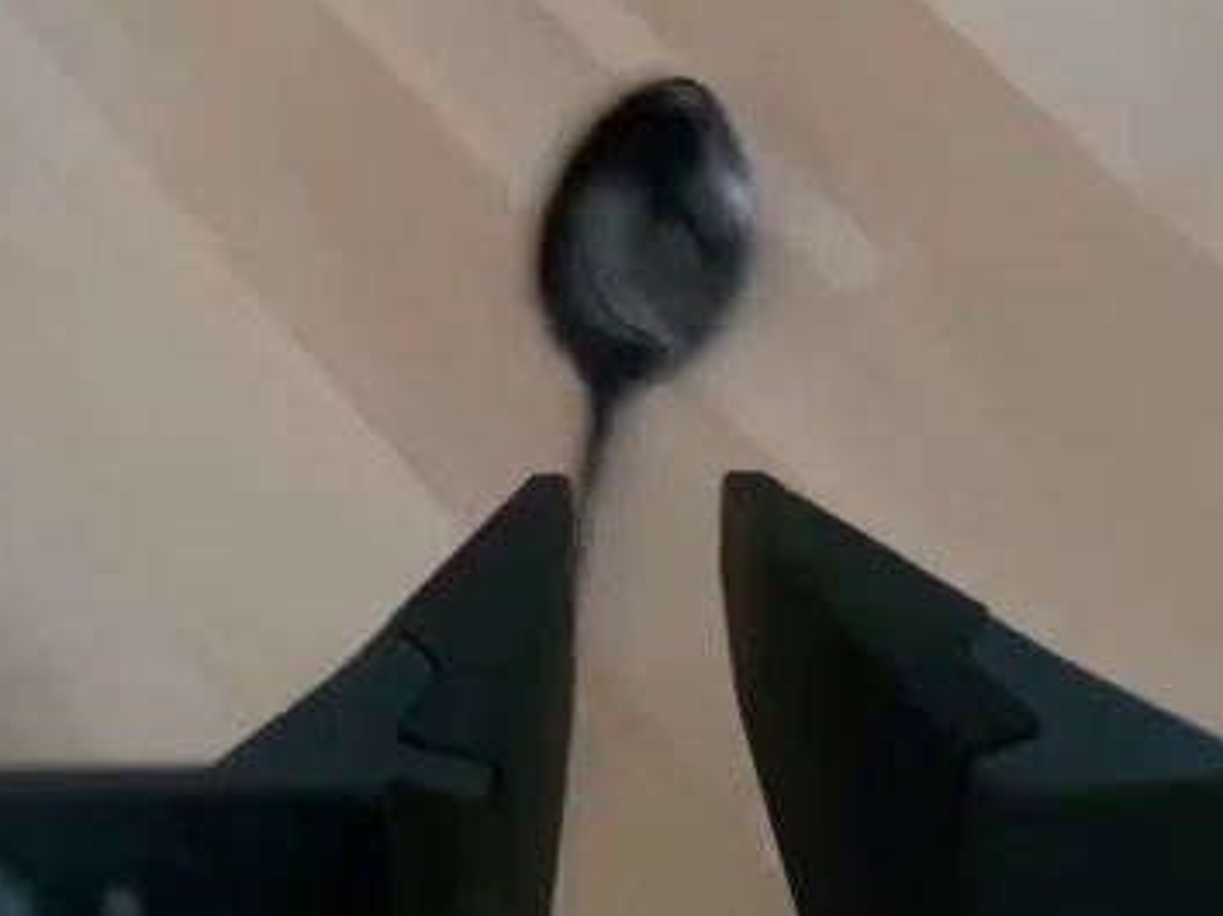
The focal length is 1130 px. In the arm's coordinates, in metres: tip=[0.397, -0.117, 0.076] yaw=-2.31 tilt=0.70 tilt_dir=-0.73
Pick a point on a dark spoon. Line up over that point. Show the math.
Dark spoon: at (651, 202)
Where the gripper would land: (628, 612)
Error right in the image ≈ 0.006 m
Error up in the image ≈ 0.074 m
Image right, in the arm's axes = (cos(yaw), sin(yaw)) = (cos(-2.31), sin(-2.31)) = (-0.674, -0.739)
Image up, in the arm's axes = (-sin(yaw), cos(yaw)) = (0.739, -0.674)
Move = error right * image right + error up * image up = 0.006 * (-0.674, -0.739) + 0.074 * (0.739, -0.674) = (0.051, -0.054) m
New position = tip + move = (0.397, -0.117) + (0.051, -0.054) = (0.448, -0.171) m
Length of the move = sqrt(0.051^2 + (-0.054)^2) = 0.074 m
Lined up already (within 0.02 m)? 0.074 >= 0.02, so no
